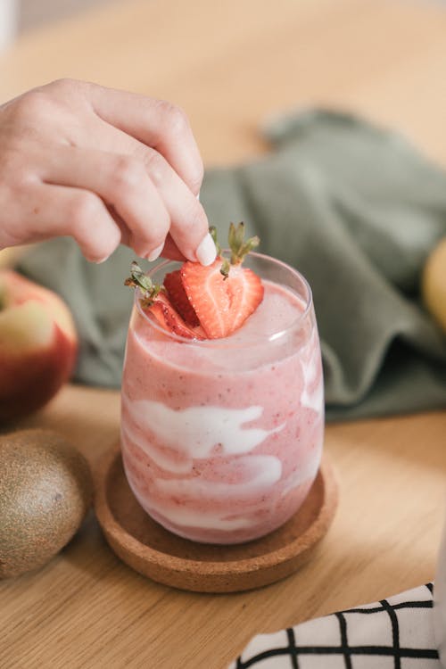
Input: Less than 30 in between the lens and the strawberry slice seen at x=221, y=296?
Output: Yes.
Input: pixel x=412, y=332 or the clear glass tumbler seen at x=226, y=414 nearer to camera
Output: The clear glass tumbler seen at x=226, y=414.
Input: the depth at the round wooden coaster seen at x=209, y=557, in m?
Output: 0.563 m.
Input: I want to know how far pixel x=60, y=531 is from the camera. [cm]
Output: 54.8 cm.
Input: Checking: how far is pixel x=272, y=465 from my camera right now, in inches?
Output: 21.3 in.
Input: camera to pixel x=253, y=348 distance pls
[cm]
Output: 52.9 cm.
